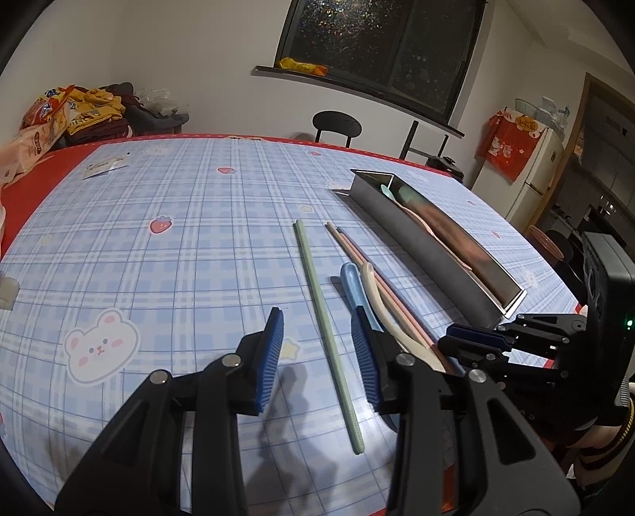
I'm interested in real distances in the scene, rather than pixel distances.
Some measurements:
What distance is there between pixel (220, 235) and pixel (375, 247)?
That's roughly 167 mm.
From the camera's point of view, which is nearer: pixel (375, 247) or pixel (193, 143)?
Going with pixel (375, 247).
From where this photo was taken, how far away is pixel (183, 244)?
I'd estimate 202 mm.
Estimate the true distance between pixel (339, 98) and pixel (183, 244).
I get 1294 mm.
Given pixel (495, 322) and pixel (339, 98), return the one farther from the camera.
Pixel (339, 98) is further away.
